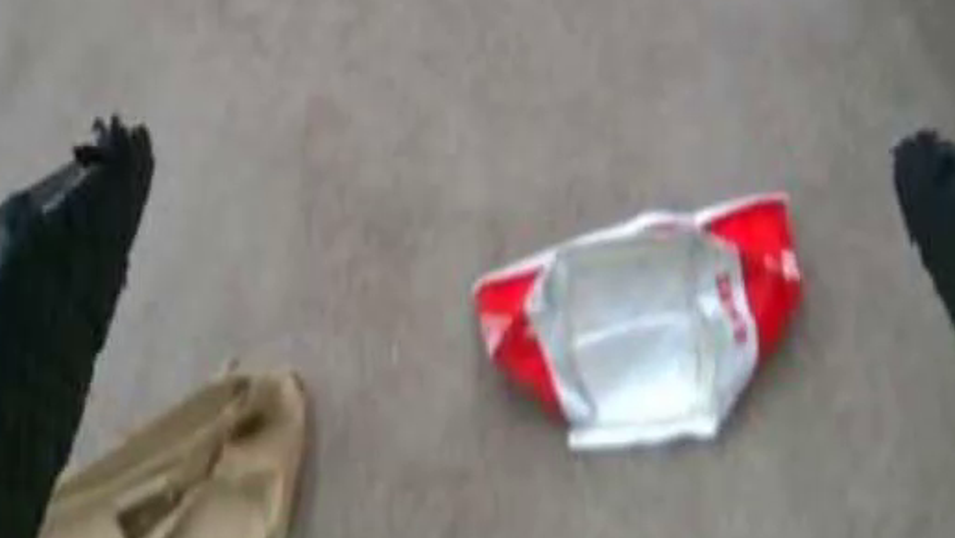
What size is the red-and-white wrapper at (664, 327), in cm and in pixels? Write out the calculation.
Physical span ~ 14.3 cm
Edges: (490, 354), (795, 308)
Span in pixels = sqrt((795 - 490)**2 + (354 - 308)**2) = 308 px
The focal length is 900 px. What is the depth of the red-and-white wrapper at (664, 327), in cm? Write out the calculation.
Depth = focal length * physical span / span in pixels = 900 * 14.3 / 308 = 41.8 cm
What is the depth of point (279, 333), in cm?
52.0
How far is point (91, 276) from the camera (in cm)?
10.2
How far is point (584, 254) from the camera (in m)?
0.402
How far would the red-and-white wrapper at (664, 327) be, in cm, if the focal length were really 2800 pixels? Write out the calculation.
Depth = focal length * physical span / span in pixels = 2800 * 14.3 / 308 = 130.0 cm
